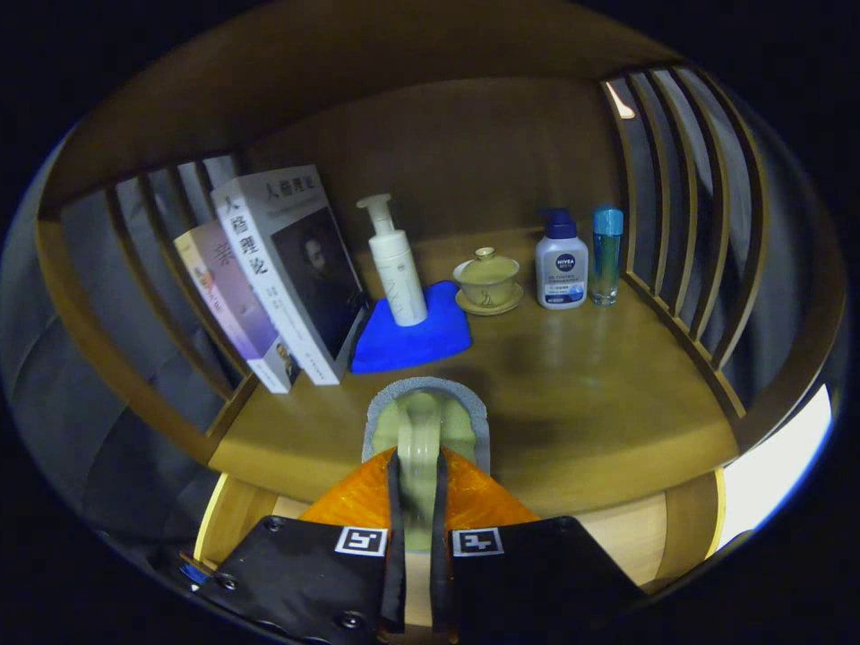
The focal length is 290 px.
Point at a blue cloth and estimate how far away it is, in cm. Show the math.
Pixel: (396, 348)
Edges: (356, 346), (464, 313)
Size in the image = √((464 - 356)² + (346 - 313)²) = 113 px
Actual size ≈ 13.0 cm
Distance from the camera = focal length × actual size / size in the image = 290 × 13.0 / 113 = 33.4 cm
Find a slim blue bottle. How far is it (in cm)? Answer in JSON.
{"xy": [607, 216], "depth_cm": 24.4}
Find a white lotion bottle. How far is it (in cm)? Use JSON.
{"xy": [392, 256], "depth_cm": 30.3}
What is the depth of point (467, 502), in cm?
8.5
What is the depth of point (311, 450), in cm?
24.5
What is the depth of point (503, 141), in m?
0.280
